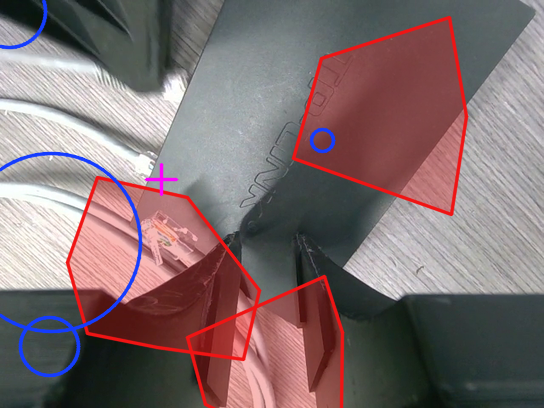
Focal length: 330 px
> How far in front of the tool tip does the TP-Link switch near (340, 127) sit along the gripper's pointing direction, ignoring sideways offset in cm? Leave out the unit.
2.6
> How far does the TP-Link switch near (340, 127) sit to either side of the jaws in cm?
right by 2.9
